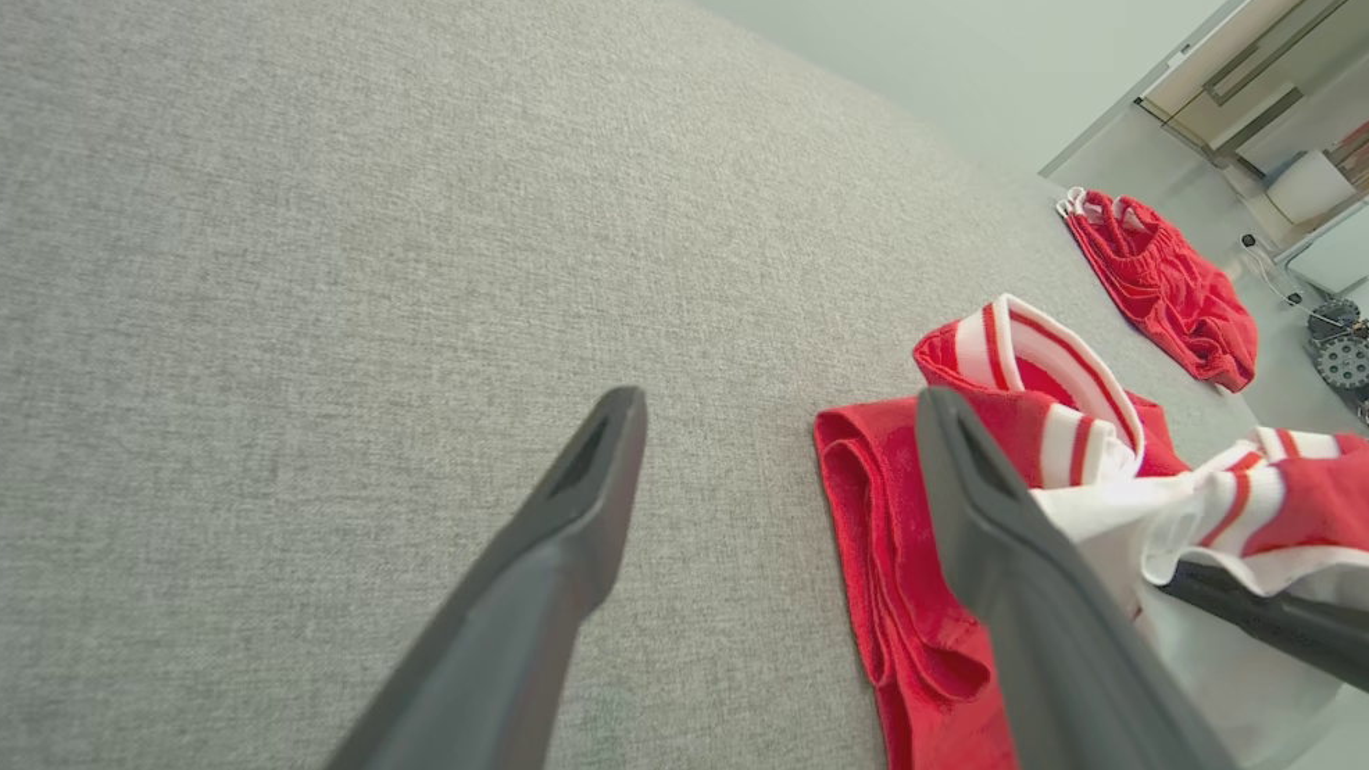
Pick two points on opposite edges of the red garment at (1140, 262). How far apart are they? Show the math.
True size ≈ 18.5 cm
Edges: (1076, 203), (1254, 369)
Size in the image = sqrt((1254 - 1076)^2 + (369 - 203)^2) = 243 px
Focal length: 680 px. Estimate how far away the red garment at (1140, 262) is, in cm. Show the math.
Distance from the camera = focal length * true size / size in the image = 680 * 18.5 / 243 = 51.8 cm
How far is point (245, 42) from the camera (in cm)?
19.3
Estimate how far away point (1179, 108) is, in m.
3.549
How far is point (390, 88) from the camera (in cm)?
21.2
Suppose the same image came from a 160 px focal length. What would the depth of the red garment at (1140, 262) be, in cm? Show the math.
Distance from the camera = focal length * true size / size in the image = 160 * 18.5 / 243 = 12.2 cm
